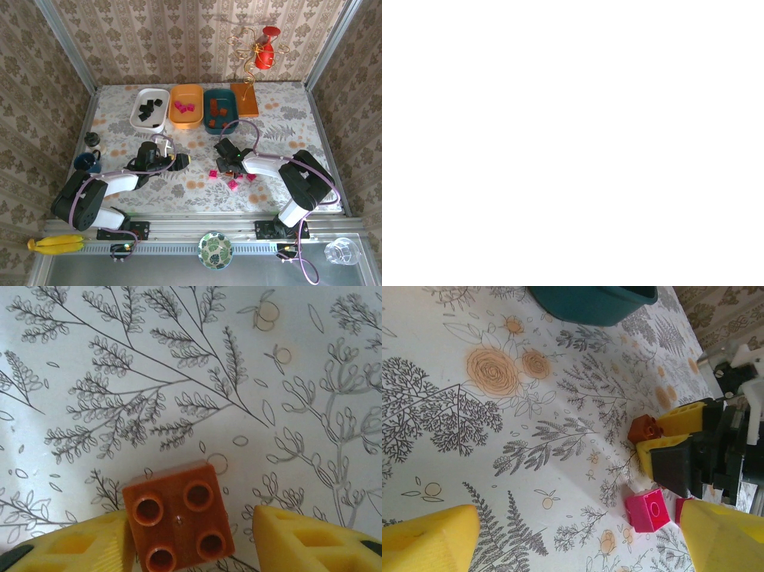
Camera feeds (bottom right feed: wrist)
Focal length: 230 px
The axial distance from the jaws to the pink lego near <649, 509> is 8.4 centimetres.
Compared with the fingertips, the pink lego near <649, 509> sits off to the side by 6.4 centimetres to the right.
